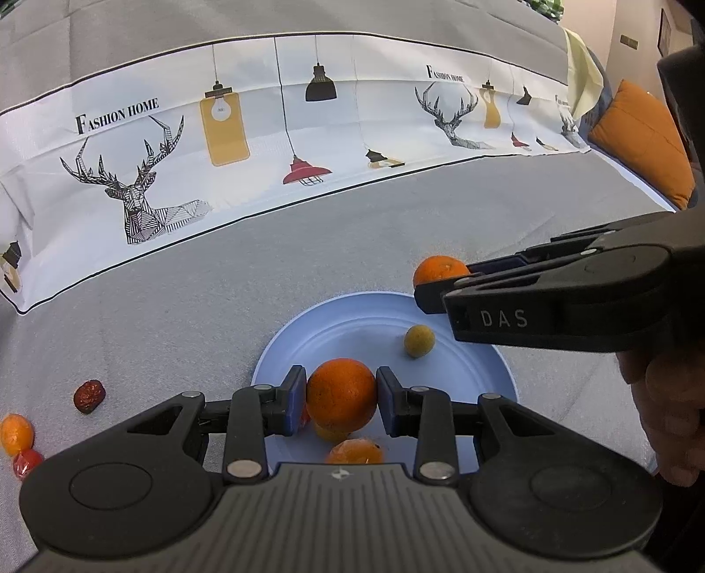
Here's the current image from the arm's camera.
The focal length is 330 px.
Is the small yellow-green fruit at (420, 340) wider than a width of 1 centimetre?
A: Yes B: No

A

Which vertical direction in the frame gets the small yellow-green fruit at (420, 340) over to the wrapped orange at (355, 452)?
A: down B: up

A

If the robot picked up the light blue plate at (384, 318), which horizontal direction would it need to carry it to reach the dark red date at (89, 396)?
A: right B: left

B

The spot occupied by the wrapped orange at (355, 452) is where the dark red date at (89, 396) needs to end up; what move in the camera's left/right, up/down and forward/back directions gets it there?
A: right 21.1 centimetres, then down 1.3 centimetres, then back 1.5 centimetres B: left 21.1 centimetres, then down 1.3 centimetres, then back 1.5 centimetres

A

